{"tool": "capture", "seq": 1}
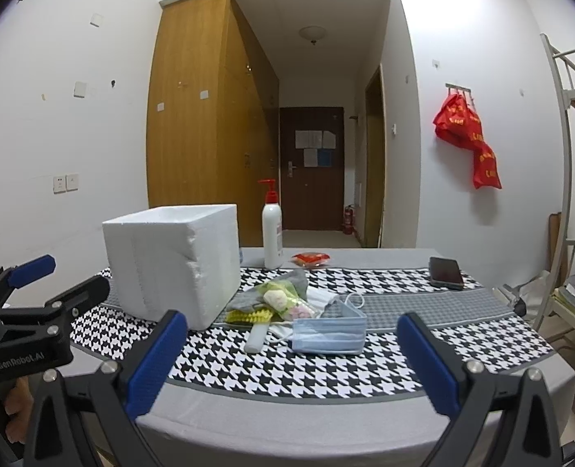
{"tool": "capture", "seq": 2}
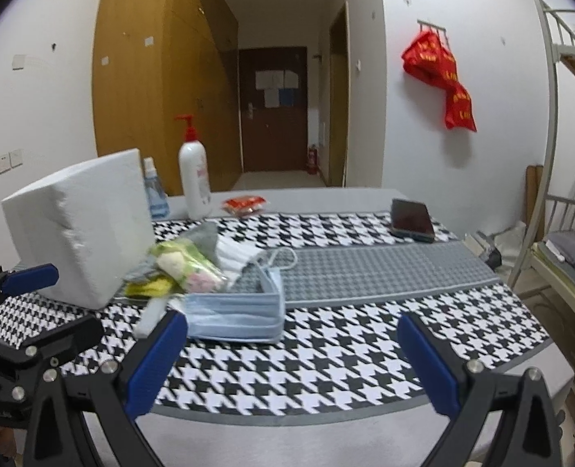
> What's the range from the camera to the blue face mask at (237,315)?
0.204 m
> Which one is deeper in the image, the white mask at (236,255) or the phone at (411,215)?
the phone
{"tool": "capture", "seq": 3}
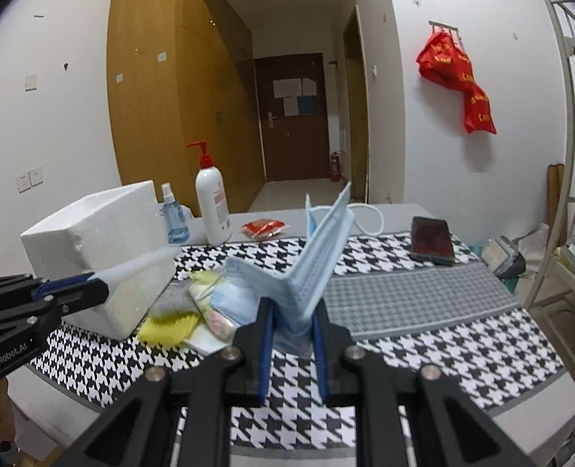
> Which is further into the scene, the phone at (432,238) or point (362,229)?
point (362,229)
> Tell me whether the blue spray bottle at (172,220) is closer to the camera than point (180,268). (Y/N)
N
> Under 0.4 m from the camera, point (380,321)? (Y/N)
Y
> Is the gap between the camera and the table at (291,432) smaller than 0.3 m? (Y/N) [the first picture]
Y
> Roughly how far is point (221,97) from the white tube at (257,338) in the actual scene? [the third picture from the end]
1.646 m
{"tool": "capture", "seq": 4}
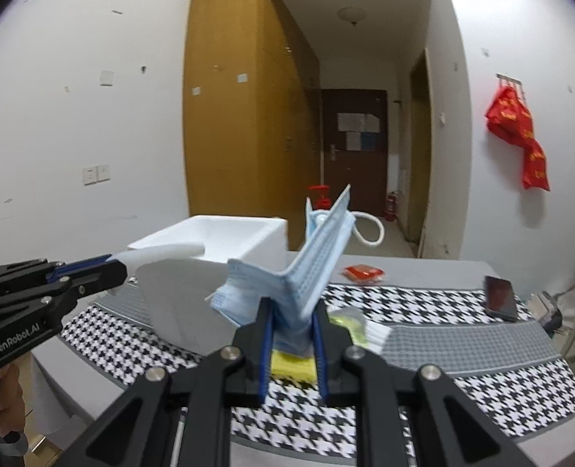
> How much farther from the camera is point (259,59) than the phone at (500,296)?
0.973 m
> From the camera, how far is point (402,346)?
0.313 m
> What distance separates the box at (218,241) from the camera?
0.450 m
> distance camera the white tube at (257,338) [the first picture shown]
0.301 m
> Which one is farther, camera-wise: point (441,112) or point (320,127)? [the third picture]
point (320,127)
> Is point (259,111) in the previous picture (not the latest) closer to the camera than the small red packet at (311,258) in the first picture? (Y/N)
N
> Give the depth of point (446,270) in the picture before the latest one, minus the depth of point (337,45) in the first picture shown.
-2.019 m
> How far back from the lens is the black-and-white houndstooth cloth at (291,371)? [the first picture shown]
0.253 m
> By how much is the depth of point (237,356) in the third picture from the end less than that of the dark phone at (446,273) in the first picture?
0.271 m
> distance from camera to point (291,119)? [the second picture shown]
3.561 m
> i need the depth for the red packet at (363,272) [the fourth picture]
0.497 m
